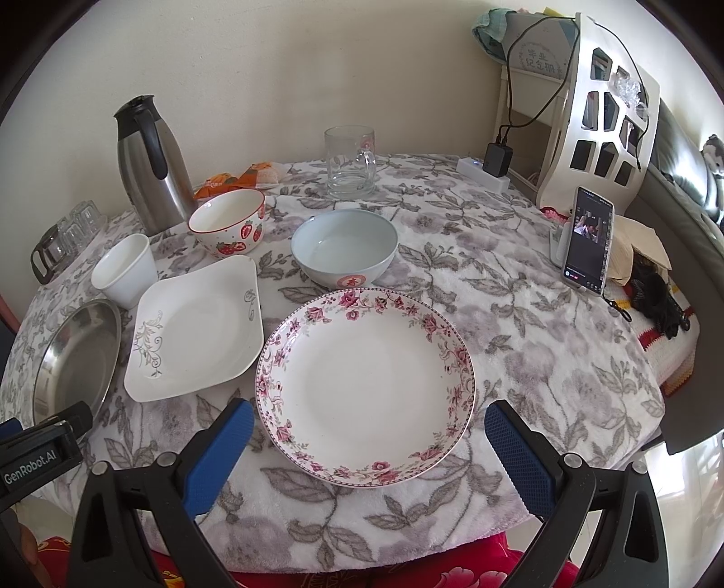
The estimated depth of point (x=299, y=165) from the camera is fifty-four centimetres.
Looking at the table at pixel (x=521, y=317) and point (x=277, y=168), the camera sits closer to the table at pixel (x=521, y=317).
Point (x=279, y=287) is at a depth of thirty-one centimetres.
Point (x=372, y=530) is at a depth of sixteen centimetres.
The distance between the lens and point (x=390, y=321) is twenty-seven centimetres.
Point (x=152, y=435) lies at roughly twenty centimetres from the camera.
Point (x=427, y=474) appears at a camera distance of nineteen centimetres.
